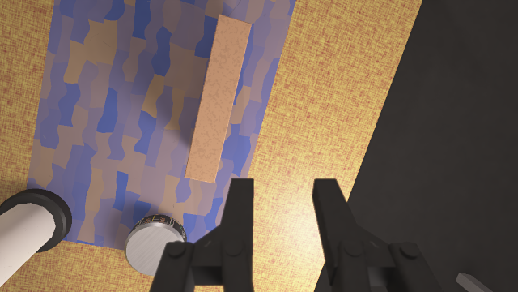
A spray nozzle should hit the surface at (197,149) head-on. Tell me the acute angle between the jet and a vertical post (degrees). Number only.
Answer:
0
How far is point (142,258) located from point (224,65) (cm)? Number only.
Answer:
30.1
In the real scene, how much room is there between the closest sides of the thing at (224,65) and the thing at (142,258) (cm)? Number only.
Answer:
10.4
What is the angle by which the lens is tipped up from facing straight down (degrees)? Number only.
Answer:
14
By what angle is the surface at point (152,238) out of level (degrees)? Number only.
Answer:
0
